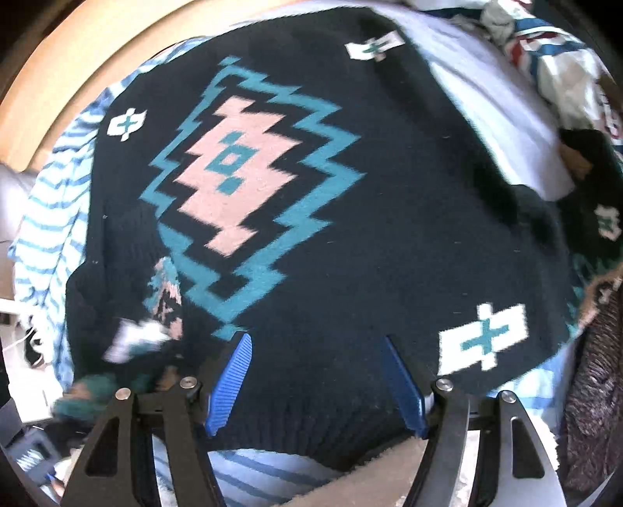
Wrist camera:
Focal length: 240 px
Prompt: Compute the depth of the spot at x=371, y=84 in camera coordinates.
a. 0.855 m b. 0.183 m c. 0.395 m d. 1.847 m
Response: b

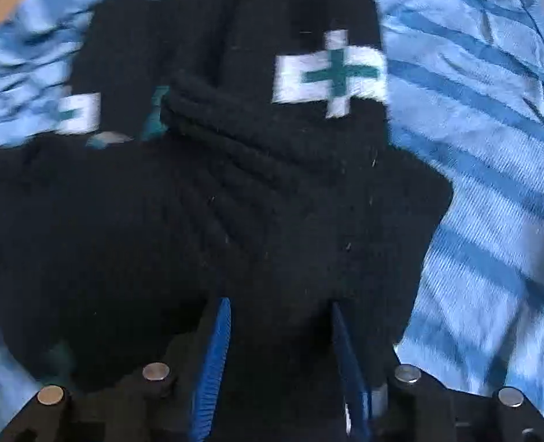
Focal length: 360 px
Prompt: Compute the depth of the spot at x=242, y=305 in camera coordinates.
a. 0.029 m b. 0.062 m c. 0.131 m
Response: c

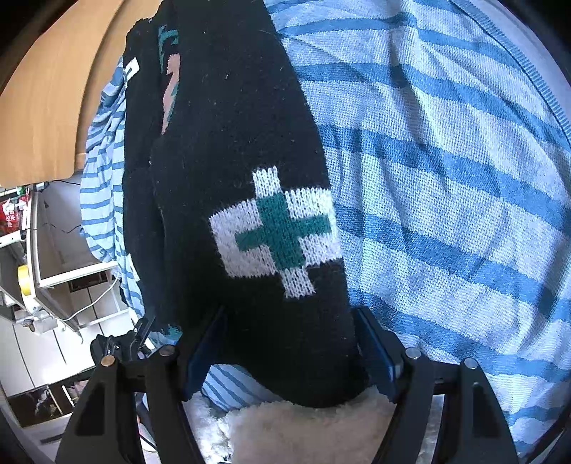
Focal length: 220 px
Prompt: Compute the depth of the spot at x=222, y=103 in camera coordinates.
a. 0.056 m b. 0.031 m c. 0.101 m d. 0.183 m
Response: c

